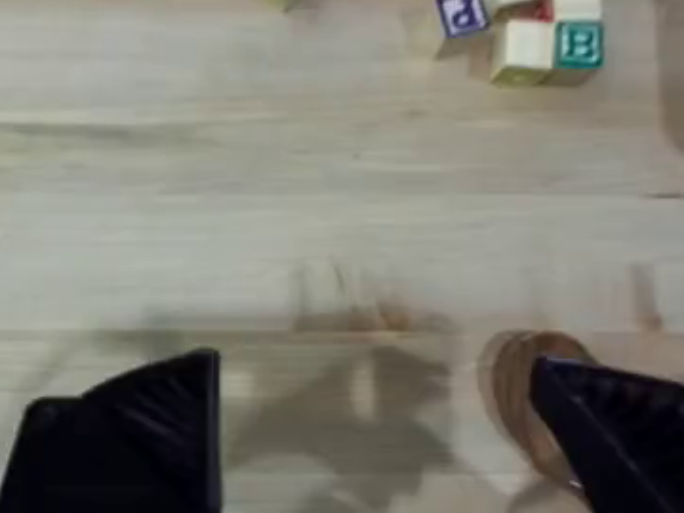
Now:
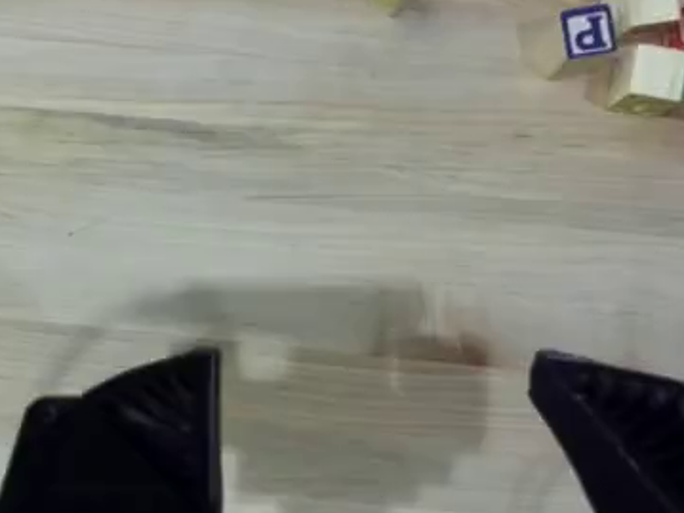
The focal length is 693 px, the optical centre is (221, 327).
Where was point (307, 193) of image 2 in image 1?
[221, 183]
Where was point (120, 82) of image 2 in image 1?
[31, 92]
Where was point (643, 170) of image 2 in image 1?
[528, 136]
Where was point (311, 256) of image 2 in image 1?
[230, 242]
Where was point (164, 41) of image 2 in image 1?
[70, 49]
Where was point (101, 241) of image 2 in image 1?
[25, 245]
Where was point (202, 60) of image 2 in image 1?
[109, 65]
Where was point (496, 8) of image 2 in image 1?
out of view
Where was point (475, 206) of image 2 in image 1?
[379, 182]
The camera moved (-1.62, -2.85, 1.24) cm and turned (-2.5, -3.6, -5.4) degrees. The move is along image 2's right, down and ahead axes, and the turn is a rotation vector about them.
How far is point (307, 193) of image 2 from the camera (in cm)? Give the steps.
Match in image 1: (221, 183)
Lens distortion: small
Corrected for the turn = (221, 183) rotated by (2.5, 3.6, 5.4) degrees = (280, 153)
Parallax in y = 153 - 193 = -40 px
Pixels from centre = 153 - 327 = -174 px
Depth = (focal length · move down - pixels from centre · move ahead) / parallax = (693 · (-2.85) - (-174) · 1.24) / (-40) = (-1975.05 - (-215.76)) / (-40) = -1759.29 / (-40) = 44.0 cm
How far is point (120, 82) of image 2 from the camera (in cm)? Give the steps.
Match in image 1: (31, 92)
Lens distortion: small
Corrected for the turn = (31, 92) rotated by (2.5, 3.6, 5.4) degrees = (99, 46)
Parallax in y = 46 - 82 = -36 px
Pixels from centre = 46 - 327 = -281 px
Depth = (focal length · move down - pixels from centre · move ahead) / parallax = (693 · (-2.85) - (-281) · 1.24) / (-36) = (-1975.05 - (-348.44)) / (-36) = -1626.61 / (-36) = 45.2 cm
